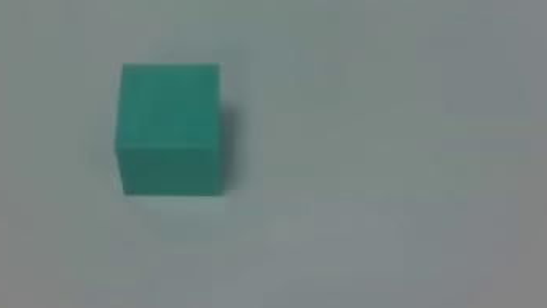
Question: Does the teal cube at (168, 120) fit in 2 cm of space side to side?
A: No
B: Yes
Answer: A

Question: Can you tell how far the teal cube at (168, 120) is from the camera?
A: 20.8 cm
B: 38.0 cm
Answer: B

